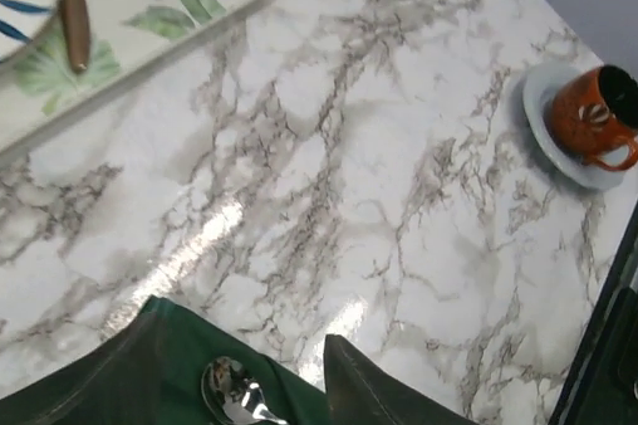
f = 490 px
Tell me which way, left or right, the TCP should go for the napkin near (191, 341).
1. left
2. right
1. left
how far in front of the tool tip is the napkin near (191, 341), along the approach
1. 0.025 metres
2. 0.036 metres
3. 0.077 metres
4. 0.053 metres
3. 0.077 metres
